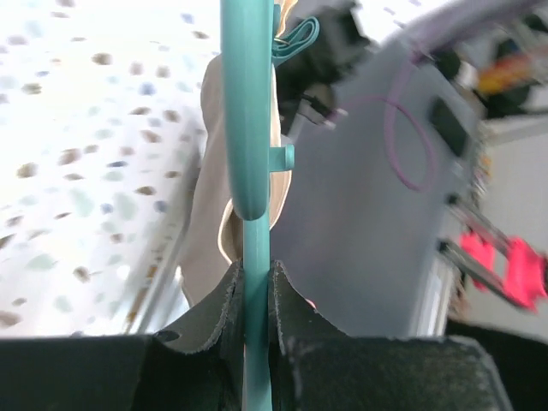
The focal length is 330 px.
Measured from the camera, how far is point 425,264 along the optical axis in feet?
2.270

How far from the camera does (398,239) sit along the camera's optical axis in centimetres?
65.0

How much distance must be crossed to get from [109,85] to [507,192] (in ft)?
8.222

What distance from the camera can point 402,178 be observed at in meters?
0.667

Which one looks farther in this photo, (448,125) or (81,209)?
(448,125)

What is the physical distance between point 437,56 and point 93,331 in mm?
790

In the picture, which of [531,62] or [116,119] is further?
[531,62]

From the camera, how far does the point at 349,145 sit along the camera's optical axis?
594 millimetres

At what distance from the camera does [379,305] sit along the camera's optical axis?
1.986ft

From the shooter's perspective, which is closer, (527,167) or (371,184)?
(371,184)

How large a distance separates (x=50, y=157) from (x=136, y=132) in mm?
94

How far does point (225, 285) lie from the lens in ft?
0.355

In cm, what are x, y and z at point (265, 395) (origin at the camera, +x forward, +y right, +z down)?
(11.9, -0.5, 6.7)

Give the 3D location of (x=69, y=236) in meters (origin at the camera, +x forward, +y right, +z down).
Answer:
(0.353, -0.224, 0.030)

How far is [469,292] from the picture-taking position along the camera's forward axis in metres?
2.107

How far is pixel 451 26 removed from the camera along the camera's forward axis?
64.1cm

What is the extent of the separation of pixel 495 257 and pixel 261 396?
0.915 m
